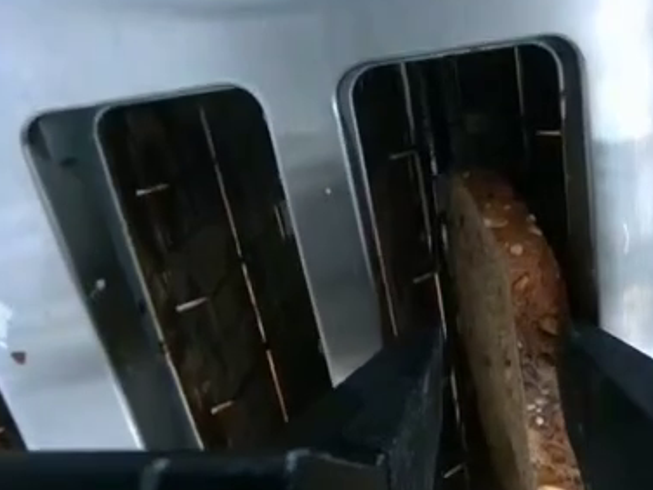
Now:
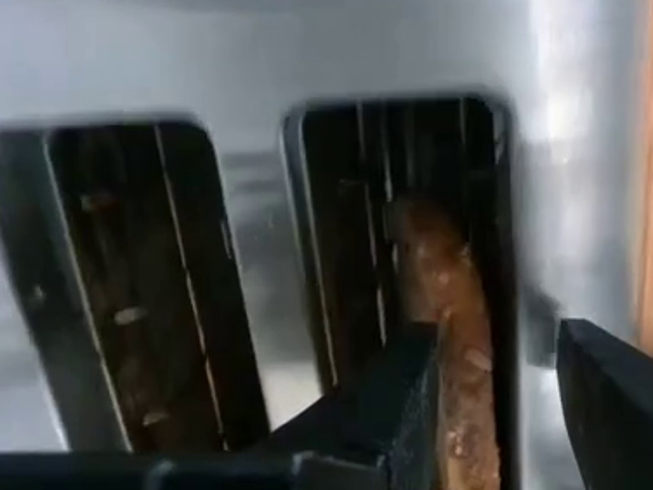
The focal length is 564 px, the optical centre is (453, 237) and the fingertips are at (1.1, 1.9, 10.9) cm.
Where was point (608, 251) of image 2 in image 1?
out of view
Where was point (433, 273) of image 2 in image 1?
[503, 244]
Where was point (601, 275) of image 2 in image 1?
out of view
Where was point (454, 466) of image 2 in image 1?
[534, 437]
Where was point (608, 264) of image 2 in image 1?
out of view
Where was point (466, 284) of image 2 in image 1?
[537, 252]
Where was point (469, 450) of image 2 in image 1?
[550, 420]
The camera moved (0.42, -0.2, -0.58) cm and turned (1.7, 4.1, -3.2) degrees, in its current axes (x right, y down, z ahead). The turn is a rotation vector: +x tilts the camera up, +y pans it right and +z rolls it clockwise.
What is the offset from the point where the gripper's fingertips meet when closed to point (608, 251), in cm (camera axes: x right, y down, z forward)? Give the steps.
In image 1: out of view, so can't triangulate
Depth ≈ 9.3 cm
Right of the camera = (x − centre x) × depth ÷ focal length = (608 − 453) × 9.3 ÷ 564 = 2.6 cm
Down from the camera = (y − centre y) × depth ÷ focal length = (251 − 237) × 9.3 ÷ 564 = 0.2 cm
From the fingertips = (right, down, depth) − fingertips = (2.6, 0.2, 9.3) − (1.1, 1.9, 10.9) = (1.5, -1.7, -1.6) cm
Would closing now pinch that exact spot? no
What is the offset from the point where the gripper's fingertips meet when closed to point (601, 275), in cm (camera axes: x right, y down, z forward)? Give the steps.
In image 1: out of view, so can't triangulate
Depth ≈ 9.3 cm
Right of the camera = (x − centre x) × depth ÷ focal length = (601 − 453) × 9.3 ÷ 564 = 2.4 cm
Down from the camera = (y − centre y) × depth ÷ focal length = (275 − 237) × 9.3 ÷ 564 = 0.6 cm
From the fingertips = (right, down, depth) − fingertips = (2.4, 0.6, 9.3) − (1.1, 1.9, 10.9) = (1.3, -1.3, -1.6) cm
Would closing now pinch that exact spot? maybe
